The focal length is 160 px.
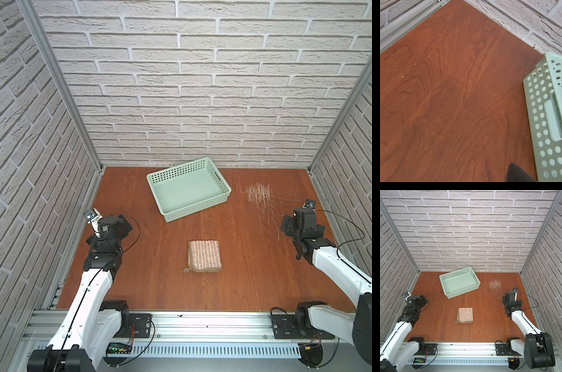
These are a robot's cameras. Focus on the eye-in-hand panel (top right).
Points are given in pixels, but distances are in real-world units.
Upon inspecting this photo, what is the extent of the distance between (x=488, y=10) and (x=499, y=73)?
233 millimetres

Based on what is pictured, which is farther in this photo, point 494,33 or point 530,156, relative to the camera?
point 494,33

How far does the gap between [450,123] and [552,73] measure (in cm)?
20.0

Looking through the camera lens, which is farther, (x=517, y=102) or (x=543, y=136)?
(x=517, y=102)

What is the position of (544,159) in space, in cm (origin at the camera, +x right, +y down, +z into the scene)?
(11.2, 10.2, 30.5)

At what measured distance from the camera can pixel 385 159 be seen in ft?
0.706

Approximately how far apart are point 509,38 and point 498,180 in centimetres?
34.1

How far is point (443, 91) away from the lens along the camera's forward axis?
30.8 cm

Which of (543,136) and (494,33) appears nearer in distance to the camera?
(543,136)

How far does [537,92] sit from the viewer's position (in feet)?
1.159

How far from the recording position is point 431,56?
0.334 m

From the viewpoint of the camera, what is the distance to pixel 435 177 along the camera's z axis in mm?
238

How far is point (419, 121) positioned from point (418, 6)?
34.0cm

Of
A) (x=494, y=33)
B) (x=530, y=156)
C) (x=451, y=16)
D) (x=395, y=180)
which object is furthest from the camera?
(x=494, y=33)

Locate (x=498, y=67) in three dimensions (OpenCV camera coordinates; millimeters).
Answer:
(61, -53, 406)

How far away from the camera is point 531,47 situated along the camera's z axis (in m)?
0.501

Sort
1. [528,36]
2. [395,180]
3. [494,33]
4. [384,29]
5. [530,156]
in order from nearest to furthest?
[395,180]
[530,156]
[384,29]
[494,33]
[528,36]

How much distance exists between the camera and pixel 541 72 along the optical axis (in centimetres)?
35.4

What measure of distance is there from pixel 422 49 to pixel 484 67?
0.480 ft

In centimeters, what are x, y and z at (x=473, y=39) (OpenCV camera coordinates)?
(0.2, -12.3, 41.6)

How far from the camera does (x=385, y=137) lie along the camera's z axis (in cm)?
22.6

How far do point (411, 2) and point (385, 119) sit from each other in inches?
12.50

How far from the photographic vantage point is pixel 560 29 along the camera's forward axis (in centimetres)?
48.5
